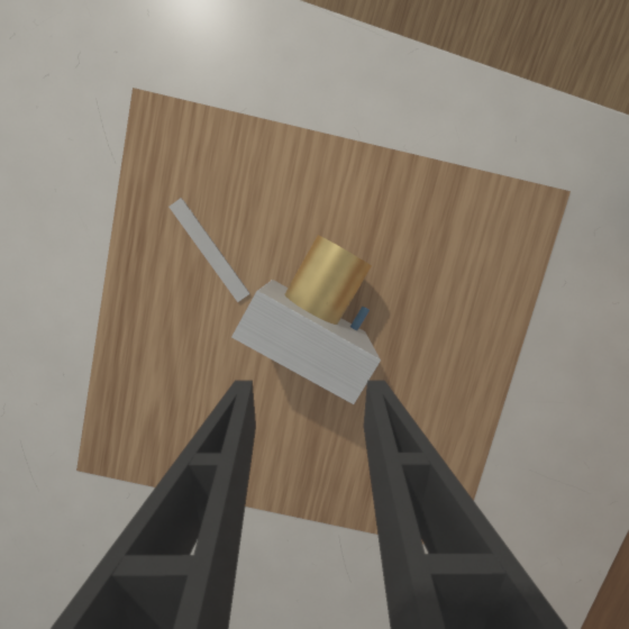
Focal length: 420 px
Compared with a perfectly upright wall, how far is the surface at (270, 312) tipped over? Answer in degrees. 90°
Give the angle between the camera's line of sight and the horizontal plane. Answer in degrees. 81°
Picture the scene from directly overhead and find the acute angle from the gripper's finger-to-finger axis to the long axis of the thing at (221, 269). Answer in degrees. 55°
